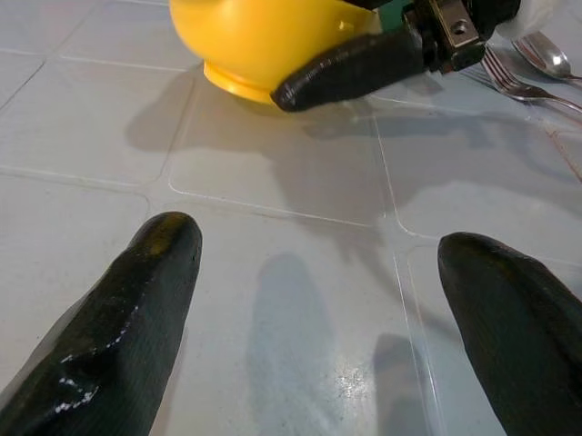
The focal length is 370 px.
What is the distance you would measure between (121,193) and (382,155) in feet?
0.425

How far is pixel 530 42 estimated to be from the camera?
26.1 centimetres

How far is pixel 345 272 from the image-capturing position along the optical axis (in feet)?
0.479

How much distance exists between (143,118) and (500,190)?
0.192 metres

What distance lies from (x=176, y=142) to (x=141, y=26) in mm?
152

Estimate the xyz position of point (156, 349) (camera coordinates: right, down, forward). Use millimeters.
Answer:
(-26, 25, 70)

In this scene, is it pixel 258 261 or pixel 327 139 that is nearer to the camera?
pixel 258 261

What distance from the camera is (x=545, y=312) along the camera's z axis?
6.5 cm

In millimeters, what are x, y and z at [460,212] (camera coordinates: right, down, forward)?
(78, -2, 169)

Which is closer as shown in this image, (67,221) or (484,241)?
(484,241)

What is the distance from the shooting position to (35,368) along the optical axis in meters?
0.055

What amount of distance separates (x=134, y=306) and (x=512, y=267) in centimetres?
7.4

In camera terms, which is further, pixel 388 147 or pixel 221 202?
pixel 388 147

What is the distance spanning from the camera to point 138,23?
0.944 ft

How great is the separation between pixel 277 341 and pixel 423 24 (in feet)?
0.434

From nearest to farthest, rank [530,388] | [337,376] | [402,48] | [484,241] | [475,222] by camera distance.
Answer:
[530,388] → [484,241] → [337,376] → [402,48] → [475,222]

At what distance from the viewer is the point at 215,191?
6.76 inches

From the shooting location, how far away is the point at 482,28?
0.482 ft

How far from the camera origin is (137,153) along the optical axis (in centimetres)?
18.7

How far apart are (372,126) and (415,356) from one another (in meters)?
0.130

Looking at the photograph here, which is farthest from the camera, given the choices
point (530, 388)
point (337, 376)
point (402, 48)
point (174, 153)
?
point (174, 153)

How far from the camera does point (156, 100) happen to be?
21.8cm

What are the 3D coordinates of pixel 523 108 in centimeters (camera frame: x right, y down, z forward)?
(14.4, -6.7, 22.8)
